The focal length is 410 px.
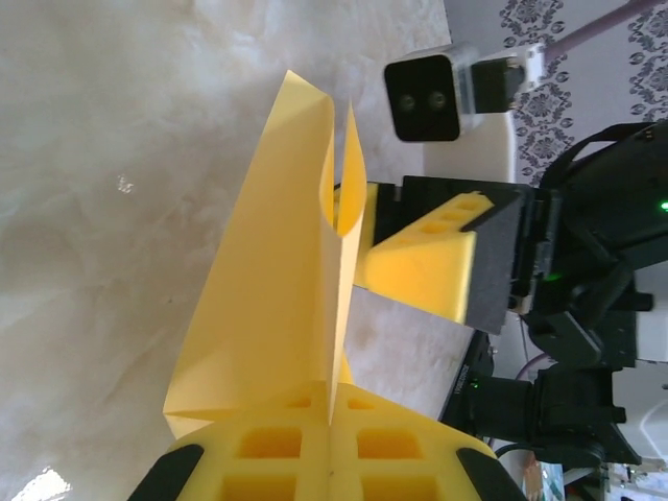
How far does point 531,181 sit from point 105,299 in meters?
0.600

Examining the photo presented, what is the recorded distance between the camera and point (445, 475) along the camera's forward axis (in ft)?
0.187

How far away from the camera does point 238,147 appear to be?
193mm

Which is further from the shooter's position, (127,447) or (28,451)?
(127,447)

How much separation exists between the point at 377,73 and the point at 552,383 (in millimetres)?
297

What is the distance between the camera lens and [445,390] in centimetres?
40.7

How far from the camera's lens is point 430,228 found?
0.131m

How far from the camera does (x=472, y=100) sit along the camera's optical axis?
184 millimetres

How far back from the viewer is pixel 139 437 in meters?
0.148

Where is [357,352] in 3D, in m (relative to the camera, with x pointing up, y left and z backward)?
(-0.065, -0.020, -0.274)

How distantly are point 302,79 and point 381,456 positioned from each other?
21.1 centimetres

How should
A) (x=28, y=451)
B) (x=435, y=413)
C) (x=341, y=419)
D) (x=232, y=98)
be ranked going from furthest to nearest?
(x=435, y=413) > (x=232, y=98) > (x=28, y=451) > (x=341, y=419)

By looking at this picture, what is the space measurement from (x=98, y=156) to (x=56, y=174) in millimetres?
16

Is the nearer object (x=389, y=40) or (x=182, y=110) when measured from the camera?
(x=182, y=110)

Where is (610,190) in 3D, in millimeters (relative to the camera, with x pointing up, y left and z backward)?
(30, -132, -190)

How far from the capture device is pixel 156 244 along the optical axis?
0.514ft

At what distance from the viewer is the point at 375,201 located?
193 mm
